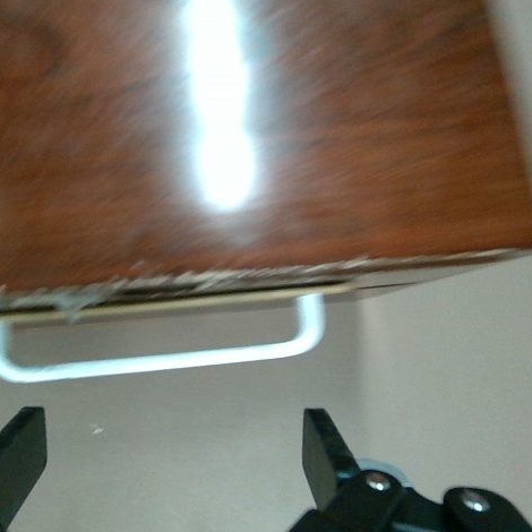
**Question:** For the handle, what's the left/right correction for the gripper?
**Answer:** Right by 2.6 in

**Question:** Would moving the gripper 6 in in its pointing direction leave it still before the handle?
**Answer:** Nope

